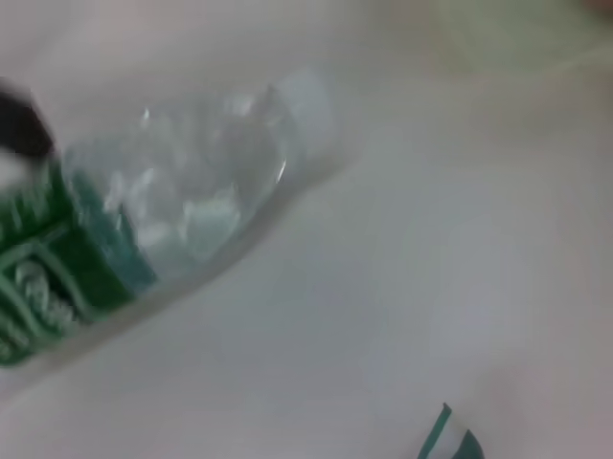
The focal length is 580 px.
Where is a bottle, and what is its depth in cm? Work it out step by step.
Location: (137, 207)
Endpoints: (115, 135), (187, 276)
Size in the image = sqrt((187 - 115)^2 + (276 - 135)^2) = 158 px
True size ≈ 5.9 cm
Depth = focal length * true size / size in the image = 580 * 5.9 / 158 = 21.7 cm
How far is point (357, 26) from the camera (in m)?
0.277
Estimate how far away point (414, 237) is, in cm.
24.2
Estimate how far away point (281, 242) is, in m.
0.249
